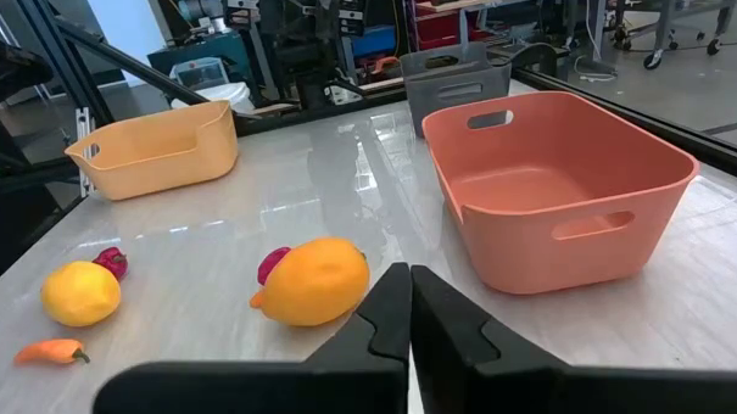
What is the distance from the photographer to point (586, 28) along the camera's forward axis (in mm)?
3501

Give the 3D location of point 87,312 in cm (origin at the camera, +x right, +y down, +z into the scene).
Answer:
(-21.7, 8.1, 30.5)

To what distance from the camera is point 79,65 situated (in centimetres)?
61.8

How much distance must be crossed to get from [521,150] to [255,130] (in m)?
0.477

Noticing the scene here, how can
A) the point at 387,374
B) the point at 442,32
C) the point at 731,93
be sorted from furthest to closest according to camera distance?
1. the point at 442,32
2. the point at 731,93
3. the point at 387,374

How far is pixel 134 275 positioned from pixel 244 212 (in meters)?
0.127

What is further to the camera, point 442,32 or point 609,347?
point 442,32

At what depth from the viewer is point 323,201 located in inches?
17.59

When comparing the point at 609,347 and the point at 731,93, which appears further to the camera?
the point at 731,93

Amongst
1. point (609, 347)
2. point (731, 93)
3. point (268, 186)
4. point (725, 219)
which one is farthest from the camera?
point (731, 93)

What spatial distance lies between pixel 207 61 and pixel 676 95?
303.7 centimetres

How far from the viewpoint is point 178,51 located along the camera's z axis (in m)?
2.327

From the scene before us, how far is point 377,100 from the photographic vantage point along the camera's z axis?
2.353ft

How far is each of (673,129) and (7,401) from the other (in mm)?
624

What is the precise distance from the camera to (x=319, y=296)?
263 mm

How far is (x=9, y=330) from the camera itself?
34.1 centimetres

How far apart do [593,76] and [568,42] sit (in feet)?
1.692

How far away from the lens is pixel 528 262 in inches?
9.65

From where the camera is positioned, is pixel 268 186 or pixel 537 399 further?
pixel 268 186

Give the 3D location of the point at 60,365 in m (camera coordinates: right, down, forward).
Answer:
(-0.229, 0.118, 0.294)

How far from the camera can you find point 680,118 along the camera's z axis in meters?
2.321

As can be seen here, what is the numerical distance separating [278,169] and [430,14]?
10.264 feet

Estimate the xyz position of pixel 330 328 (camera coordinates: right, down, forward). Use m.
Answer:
(-0.027, 0.086, 0.280)
